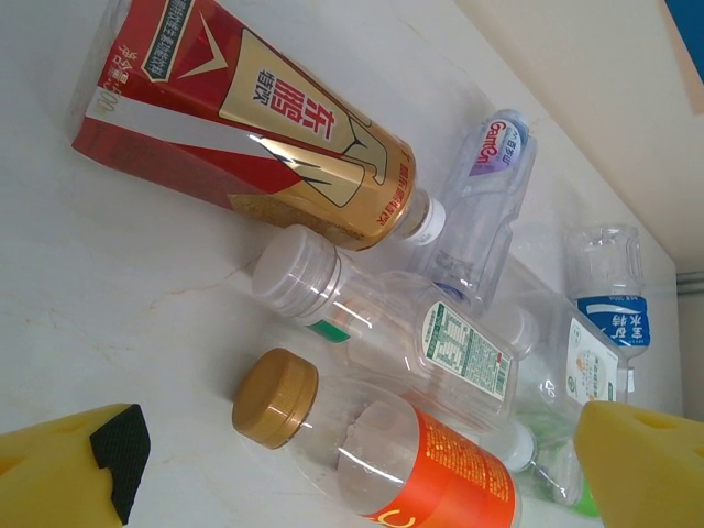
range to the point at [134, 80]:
0.133 m
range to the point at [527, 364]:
0.296 m
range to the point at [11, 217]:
0.158 m
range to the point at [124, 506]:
0.087 m
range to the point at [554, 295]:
0.323 m
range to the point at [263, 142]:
0.161 m
